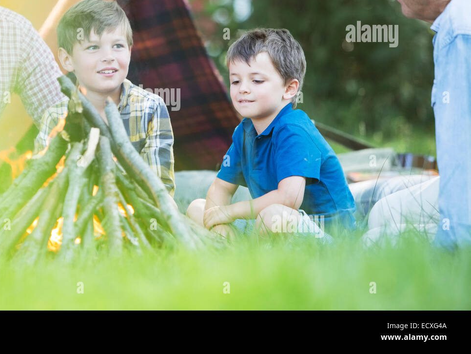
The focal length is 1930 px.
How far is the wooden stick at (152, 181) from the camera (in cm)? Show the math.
Endpoints: (105, 106), (194, 248)
True size ~ 34.0 cm
Size in the image = sqrt((194 - 105)**2 + (248 - 106)**2) = 168 px
Depth = focal length * true size / size in the image = 1930 * 34.0 / 168 = 390.6 cm
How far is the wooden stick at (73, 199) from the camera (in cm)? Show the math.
Endpoints: (79, 143), (68, 255)
True size ~ 22.5 cm
Size in the image = sqrt((79 - 68)**2 + (255 - 143)**2) = 113 px
Depth = focal length * true size / size in the image = 1930 * 22.5 / 113 = 384.3 cm
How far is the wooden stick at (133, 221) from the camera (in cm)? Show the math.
Endpoints: (119, 192), (145, 248)
True size ~ 12.3 cm
Size in the image = sqrt((145 - 119)**2 + (248 - 192)**2) = 62 px
Depth = focal length * true size / size in the image = 1930 * 12.3 / 62 = 382.9 cm
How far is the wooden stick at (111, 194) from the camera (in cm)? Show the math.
Endpoints: (103, 136), (114, 252)
True size ~ 23.4 cm
Size in the image = sqrt((114 - 103)**2 + (252 - 136)**2) = 117 px
Depth = focal length * true size / size in the image = 1930 * 23.4 / 117 = 386.0 cm
